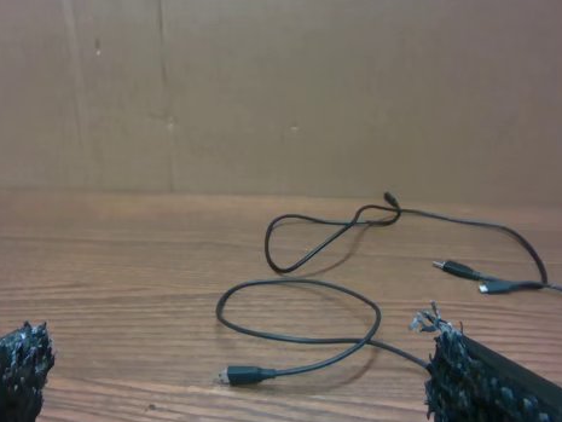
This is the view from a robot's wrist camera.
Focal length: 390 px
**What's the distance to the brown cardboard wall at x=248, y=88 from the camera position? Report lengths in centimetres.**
57.4cm.

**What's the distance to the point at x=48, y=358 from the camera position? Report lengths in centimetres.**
9.2cm.

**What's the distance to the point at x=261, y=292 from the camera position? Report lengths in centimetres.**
41.4cm.

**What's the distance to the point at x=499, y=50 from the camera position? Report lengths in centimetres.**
55.2cm.

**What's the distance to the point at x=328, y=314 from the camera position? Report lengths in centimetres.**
38.5cm.

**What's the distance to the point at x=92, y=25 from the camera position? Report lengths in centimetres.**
53.6cm.

